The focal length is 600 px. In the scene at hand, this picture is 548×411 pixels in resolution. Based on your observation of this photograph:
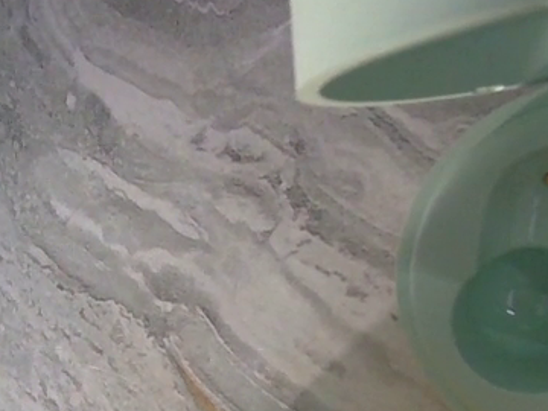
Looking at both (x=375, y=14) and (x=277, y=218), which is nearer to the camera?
(x=375, y=14)

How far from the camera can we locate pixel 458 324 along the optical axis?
0.205 feet

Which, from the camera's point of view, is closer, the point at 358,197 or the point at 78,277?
the point at 358,197

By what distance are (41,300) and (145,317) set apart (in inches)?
1.01

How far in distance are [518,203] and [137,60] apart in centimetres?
6.6

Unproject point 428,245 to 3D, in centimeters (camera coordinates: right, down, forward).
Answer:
(1.6, 0.4, 6.3)

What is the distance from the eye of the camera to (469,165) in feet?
0.201

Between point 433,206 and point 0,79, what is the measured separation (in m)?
0.089

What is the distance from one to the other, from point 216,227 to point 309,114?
0.023 m

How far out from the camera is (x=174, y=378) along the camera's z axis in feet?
0.335

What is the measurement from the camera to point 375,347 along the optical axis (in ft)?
0.280

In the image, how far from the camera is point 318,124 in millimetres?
86

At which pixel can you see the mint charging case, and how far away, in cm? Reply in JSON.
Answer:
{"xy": [446, 346], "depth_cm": 6.3}

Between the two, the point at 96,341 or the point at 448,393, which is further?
the point at 96,341

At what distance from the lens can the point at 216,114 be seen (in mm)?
94

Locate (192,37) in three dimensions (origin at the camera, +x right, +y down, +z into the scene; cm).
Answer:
(-1.3, -2.6, 9.5)

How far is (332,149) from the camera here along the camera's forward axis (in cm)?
8.6

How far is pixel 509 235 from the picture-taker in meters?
0.060
